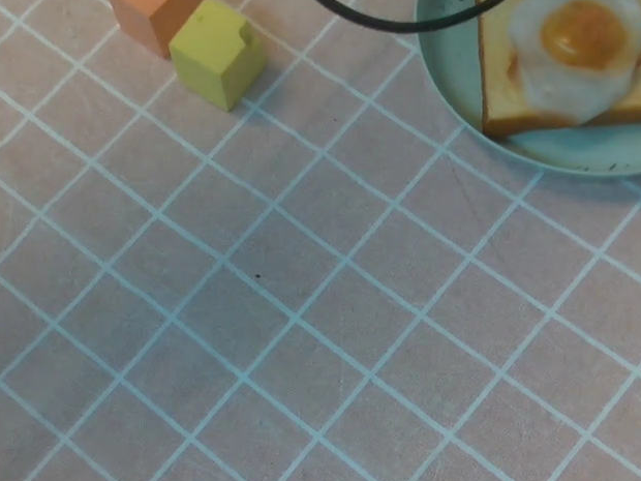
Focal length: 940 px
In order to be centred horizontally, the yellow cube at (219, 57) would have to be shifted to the right.
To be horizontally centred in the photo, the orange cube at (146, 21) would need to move right.
